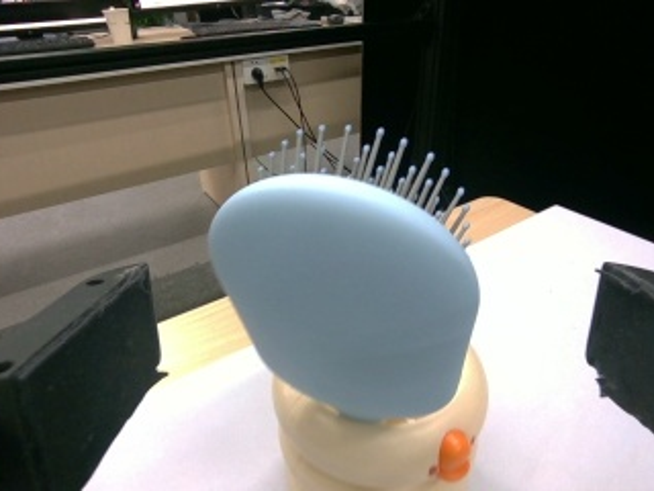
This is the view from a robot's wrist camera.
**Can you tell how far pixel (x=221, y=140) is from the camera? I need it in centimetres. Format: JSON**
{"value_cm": 165}

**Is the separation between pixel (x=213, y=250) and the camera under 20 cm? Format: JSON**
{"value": true}

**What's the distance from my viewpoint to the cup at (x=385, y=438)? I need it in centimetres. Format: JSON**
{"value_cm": 18}

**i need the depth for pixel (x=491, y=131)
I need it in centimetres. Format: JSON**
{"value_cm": 129}

